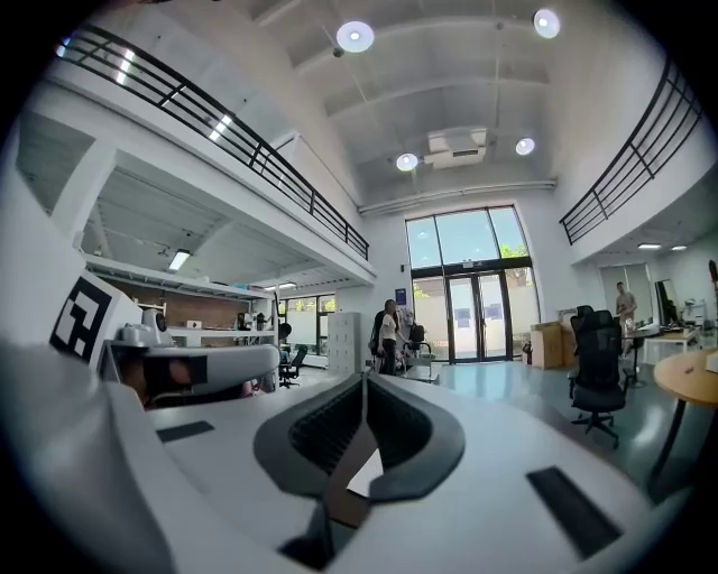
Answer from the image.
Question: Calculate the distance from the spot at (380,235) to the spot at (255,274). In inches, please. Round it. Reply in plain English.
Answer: Taking depth into account, the spot at (380,235) and the spot at (255,274) are 159 in apart.

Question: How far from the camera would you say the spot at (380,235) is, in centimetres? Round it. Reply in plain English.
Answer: Along the camera's viewing axis, the spot at (380,235) is 542 cm out.

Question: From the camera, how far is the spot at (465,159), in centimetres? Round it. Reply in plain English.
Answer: The spot at (465,159) sits 352 cm from the camera.

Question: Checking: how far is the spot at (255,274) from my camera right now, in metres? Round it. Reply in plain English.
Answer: Looking through the camera, the spot at (255,274) is about 4.37 m away.

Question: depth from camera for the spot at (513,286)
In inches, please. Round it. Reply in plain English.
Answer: The distance between the lens and the spot at (513,286) is 154 in.

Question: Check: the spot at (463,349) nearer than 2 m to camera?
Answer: No

